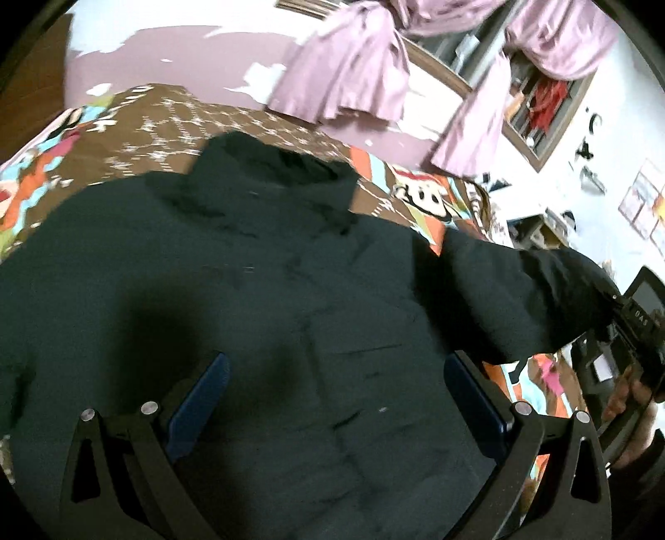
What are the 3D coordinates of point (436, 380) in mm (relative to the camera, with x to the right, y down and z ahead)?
(109, 106, 241)

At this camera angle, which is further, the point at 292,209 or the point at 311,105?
the point at 311,105

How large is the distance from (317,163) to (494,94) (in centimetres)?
112.5

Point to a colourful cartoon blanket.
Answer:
(137, 129)

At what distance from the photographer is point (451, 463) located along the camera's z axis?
0.569 ft

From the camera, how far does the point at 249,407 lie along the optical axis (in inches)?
6.31

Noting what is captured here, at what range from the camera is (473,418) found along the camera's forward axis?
0.239ft

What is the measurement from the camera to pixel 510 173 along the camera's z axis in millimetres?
1185

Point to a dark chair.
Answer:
(648, 291)

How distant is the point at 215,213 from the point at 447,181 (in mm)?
1082

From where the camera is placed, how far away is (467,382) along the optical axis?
8.3cm

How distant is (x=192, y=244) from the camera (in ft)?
0.72

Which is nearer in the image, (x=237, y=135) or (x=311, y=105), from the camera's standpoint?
(x=237, y=135)

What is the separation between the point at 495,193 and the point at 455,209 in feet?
1.52

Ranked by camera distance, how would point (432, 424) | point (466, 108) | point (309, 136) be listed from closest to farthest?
point (432, 424) → point (309, 136) → point (466, 108)

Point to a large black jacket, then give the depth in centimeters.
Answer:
(258,299), 22.4 centimeters

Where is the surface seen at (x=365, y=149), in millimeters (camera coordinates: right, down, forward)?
(136, -566, 990)

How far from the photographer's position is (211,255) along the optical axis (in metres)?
0.23

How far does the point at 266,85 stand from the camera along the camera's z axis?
701 millimetres

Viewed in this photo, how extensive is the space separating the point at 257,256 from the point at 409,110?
39.45 inches
